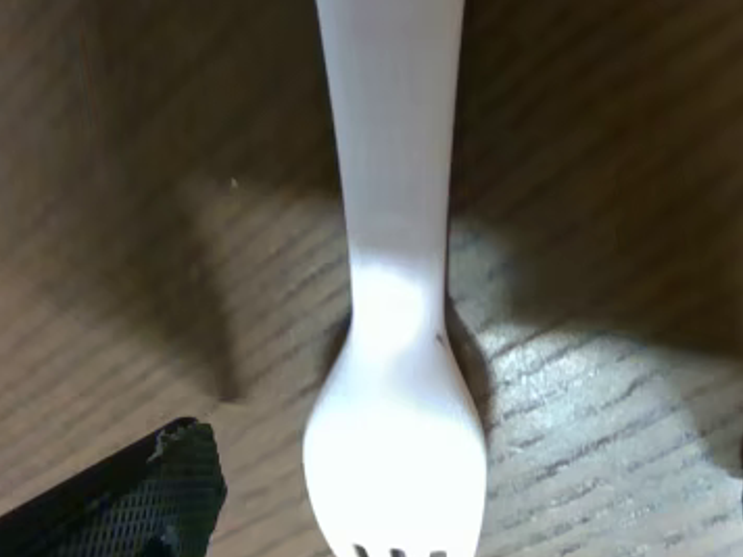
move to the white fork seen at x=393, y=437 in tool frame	left: 1.1 cm; up: 0.7 cm; forward: 0.2 cm
